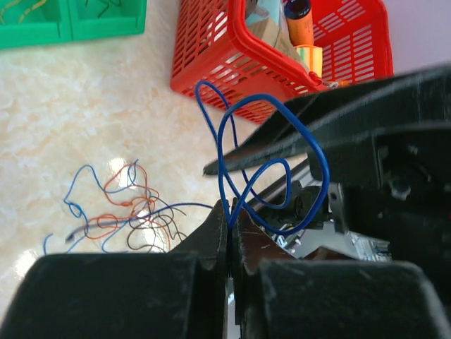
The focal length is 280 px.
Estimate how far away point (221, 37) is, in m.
0.353
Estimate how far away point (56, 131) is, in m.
0.390
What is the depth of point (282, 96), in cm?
47.7
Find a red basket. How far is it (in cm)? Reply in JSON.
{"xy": [216, 49], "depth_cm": 36.7}
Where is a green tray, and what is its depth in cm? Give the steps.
Position in the image: (94, 21)
Endpoints: (71, 20), (144, 20)
Span in the image = 144 - 71 = 73 px
Real span ≈ 11.4 cm
Depth = focal length × real span / span in the image = 280 × 11.4 / 73 = 43.7 cm
